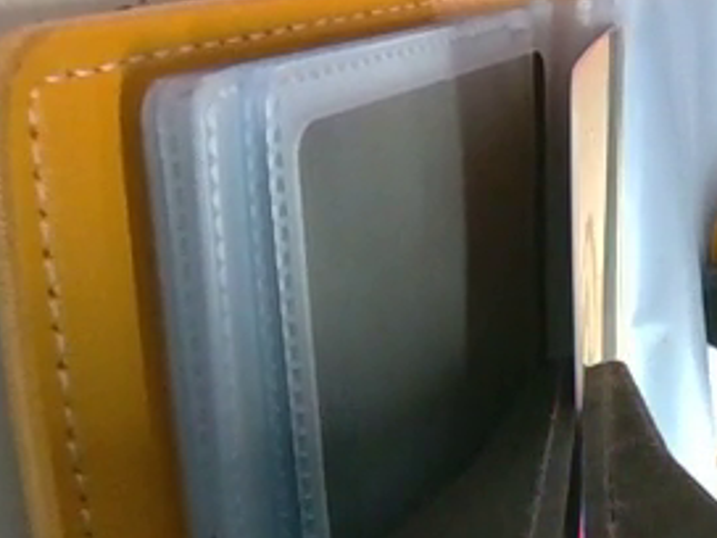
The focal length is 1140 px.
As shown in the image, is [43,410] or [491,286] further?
[491,286]

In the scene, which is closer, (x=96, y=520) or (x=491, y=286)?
(x=96, y=520)

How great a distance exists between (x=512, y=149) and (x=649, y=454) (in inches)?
1.85

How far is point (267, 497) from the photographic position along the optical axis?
10.1 cm

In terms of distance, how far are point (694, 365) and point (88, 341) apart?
0.419 ft

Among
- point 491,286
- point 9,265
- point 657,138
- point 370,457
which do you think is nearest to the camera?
point 9,265

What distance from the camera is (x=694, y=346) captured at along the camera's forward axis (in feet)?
0.625

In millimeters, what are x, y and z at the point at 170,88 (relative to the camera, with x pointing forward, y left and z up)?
(90, 14, 14)

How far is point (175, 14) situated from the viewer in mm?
95

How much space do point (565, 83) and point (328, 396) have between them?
64 mm

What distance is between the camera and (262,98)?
0.094 meters

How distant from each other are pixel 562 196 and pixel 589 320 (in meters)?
0.018

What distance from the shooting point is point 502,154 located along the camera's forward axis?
13.5 centimetres

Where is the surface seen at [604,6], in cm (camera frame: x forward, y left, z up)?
(15.9, -3.6, 3.8)

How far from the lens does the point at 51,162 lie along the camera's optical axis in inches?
3.38

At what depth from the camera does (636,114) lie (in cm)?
16.8

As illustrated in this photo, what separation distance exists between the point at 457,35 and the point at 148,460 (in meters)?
0.054

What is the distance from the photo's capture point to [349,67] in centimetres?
10.4

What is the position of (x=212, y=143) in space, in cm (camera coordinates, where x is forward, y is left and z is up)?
(9.0, 1.1, 1.0)

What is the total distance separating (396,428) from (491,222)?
2.9 cm

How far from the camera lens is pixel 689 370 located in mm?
190

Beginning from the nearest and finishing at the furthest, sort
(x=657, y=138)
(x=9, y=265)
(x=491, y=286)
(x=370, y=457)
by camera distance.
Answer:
1. (x=9, y=265)
2. (x=370, y=457)
3. (x=491, y=286)
4. (x=657, y=138)
